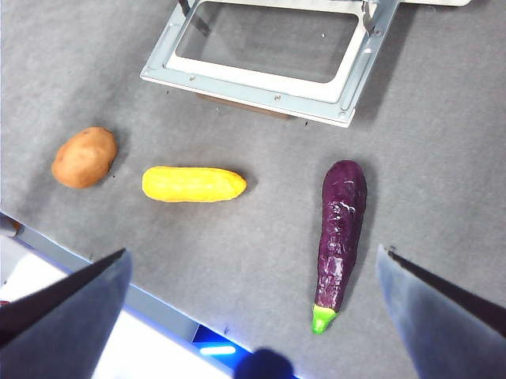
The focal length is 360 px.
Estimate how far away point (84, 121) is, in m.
0.553
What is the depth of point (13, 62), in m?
0.666
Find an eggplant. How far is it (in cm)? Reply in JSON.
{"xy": [340, 238], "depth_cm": 33.1}
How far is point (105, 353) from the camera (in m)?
0.052
